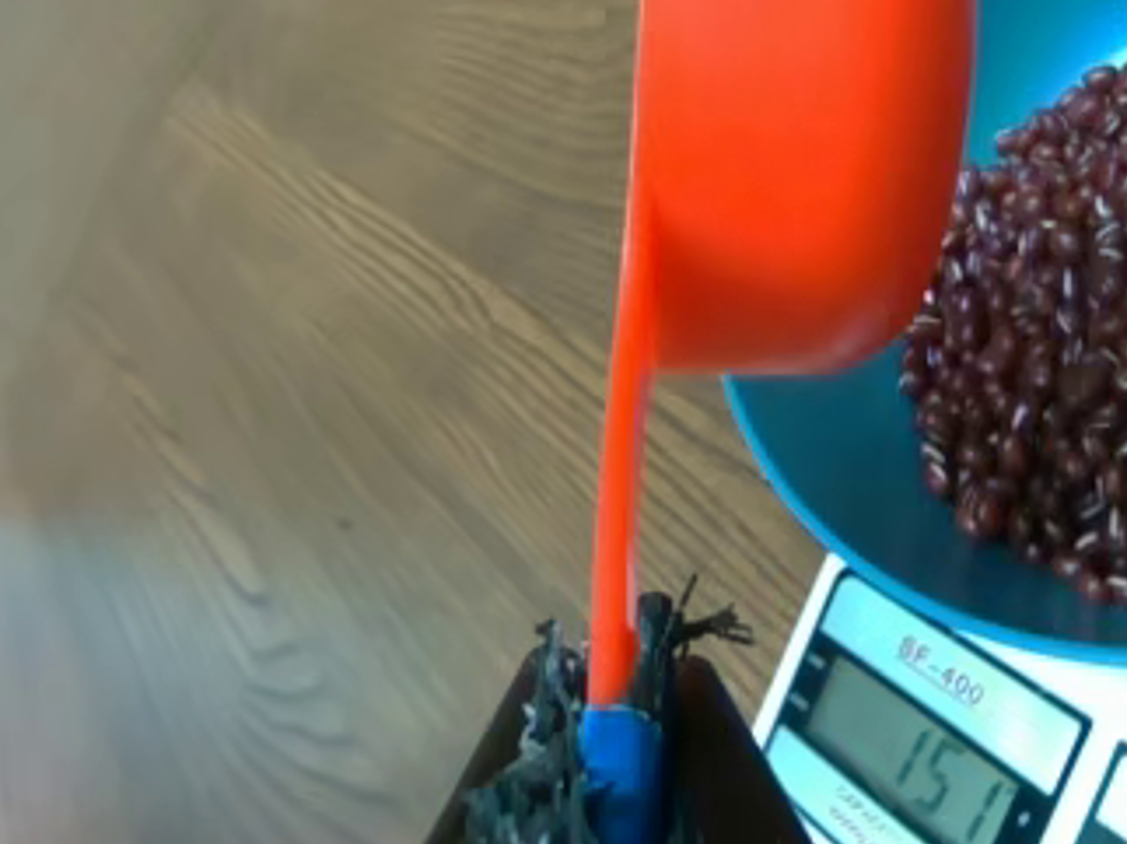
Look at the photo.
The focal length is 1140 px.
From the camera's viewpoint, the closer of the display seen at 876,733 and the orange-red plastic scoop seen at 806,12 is the orange-red plastic scoop.
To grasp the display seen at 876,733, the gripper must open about 2.0cm.
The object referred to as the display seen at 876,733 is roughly 4.9cm long.
